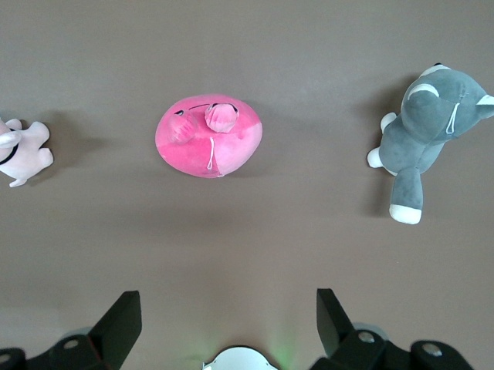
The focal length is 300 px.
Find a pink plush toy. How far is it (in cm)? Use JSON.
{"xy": [208, 134], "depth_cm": 46.2}
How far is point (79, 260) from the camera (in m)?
0.688
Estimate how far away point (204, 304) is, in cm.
69.6
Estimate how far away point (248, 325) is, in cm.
70.3
